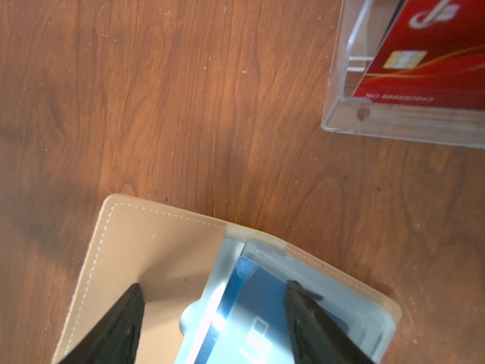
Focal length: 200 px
**How far up or down in the gripper frame must the TCP shift to be aligned with the red VIP card at x=454, y=56 (centimeters)?**
9.2 cm up

**What's the lateral misalignment of the red VIP card at x=454, y=56 relative to the jaws (centimeters)?**
8.7 cm to the right

**How far does the hand need to go straight ahead to be even with the red VIP card at x=454, y=56 (centimeters)?**
2.3 cm

